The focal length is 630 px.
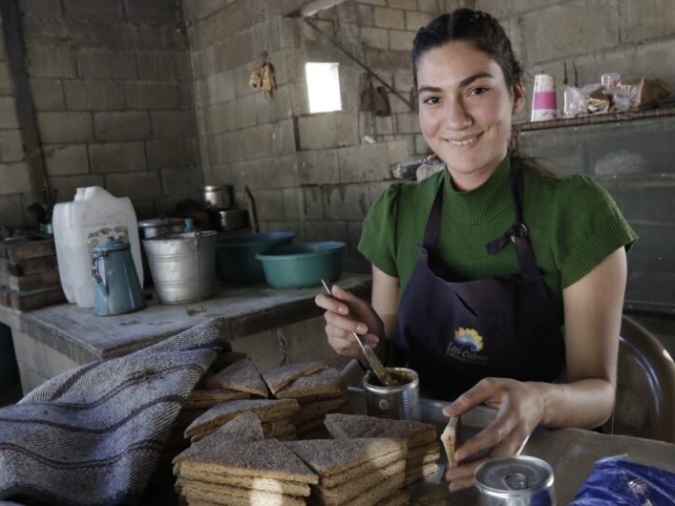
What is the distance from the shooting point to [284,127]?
5.26 meters

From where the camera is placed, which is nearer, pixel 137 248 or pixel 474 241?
pixel 474 241

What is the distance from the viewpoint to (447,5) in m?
6.96

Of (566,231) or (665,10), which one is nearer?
(566,231)

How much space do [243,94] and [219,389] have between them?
15.9 ft

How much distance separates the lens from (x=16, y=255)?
307cm

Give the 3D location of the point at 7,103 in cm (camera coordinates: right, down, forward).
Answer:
(-287, -130, 549)

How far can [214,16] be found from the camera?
5974mm

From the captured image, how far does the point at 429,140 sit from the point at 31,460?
1185 mm

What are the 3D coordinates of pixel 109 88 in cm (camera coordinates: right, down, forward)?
(-216, -156, 598)

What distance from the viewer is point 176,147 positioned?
6422 mm

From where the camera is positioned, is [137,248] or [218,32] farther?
[218,32]

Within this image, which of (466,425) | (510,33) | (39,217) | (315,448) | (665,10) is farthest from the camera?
(39,217)

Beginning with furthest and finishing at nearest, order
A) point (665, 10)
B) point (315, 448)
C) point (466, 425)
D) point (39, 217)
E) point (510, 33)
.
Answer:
point (39, 217)
point (510, 33)
point (665, 10)
point (466, 425)
point (315, 448)

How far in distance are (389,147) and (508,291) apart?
2886 mm

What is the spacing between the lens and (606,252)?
1.51 m

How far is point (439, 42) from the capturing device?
1.59m

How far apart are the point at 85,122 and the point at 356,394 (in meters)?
5.30

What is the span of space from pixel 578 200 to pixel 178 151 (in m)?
5.42

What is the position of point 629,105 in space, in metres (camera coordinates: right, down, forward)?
(1.27, -0.64, 2.72)

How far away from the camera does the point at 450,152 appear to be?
166cm

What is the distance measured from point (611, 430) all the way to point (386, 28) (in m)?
5.33

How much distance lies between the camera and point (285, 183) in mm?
5382
